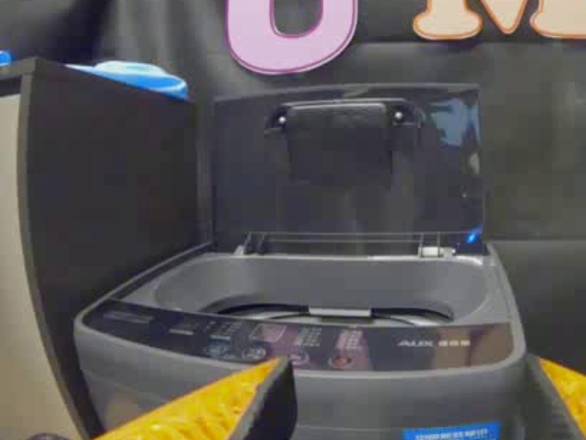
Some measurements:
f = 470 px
Operator: Check which of the spot at pixel (x=400, y=170) and the spot at pixel (x=262, y=401) is farther from the camera. Use a full sentence.
Robot: Between the spot at pixel (x=262, y=401) and the spot at pixel (x=400, y=170), the one that lies farther from the camera is the spot at pixel (x=400, y=170).
Operator: Check which of the spot at pixel (x=213, y=437) and the spot at pixel (x=63, y=209) is farther from the camera. Use a full sentence.
Robot: Between the spot at pixel (x=63, y=209) and the spot at pixel (x=213, y=437), the one that lies farther from the camera is the spot at pixel (x=63, y=209).
Operator: Check which of the spot at pixel (x=499, y=62) and the spot at pixel (x=62, y=2) is farther from the camera. Use a full sentence.
Robot: Between the spot at pixel (x=62, y=2) and the spot at pixel (x=499, y=62), the one that lies farther from the camera is the spot at pixel (x=62, y=2).
Operator: What distance separates the spot at pixel (x=497, y=242) from the camera? (in cm) Use a full sentence.
Robot: From where the picture was taken, the spot at pixel (x=497, y=242) is about 69.9 cm away.
Operator: Let me check the distance from the spot at pixel (x=213, y=437) to the spot at pixel (x=62, y=2). (in cm) Use a full sentence.
Robot: The distance from the spot at pixel (x=213, y=437) to the spot at pixel (x=62, y=2) is 95.2 cm.
